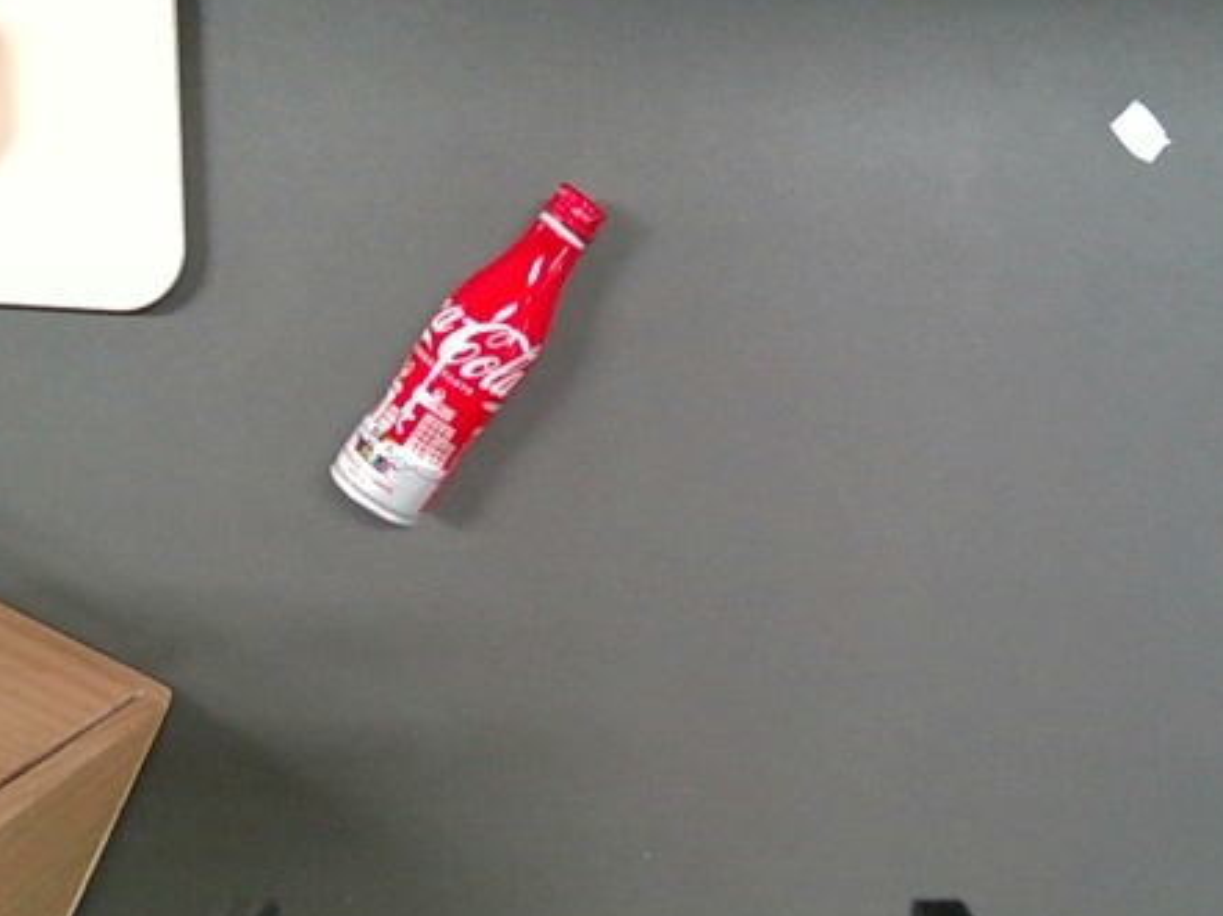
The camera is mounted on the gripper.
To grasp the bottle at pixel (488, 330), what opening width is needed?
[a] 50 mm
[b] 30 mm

a

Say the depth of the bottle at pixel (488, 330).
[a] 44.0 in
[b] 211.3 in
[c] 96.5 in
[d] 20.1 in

d

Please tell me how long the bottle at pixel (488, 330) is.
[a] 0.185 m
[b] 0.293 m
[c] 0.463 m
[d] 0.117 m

a

